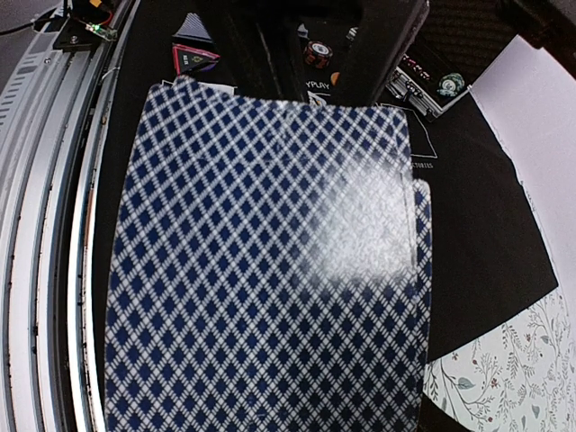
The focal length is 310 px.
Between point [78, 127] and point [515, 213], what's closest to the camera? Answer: point [78, 127]
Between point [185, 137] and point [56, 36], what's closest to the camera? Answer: point [185, 137]
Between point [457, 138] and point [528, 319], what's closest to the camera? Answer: point [528, 319]
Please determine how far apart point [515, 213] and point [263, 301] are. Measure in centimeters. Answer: 55.5 cm
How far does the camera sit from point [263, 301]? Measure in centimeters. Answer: 5.5 cm
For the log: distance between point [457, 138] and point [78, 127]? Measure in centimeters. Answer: 55.5 cm
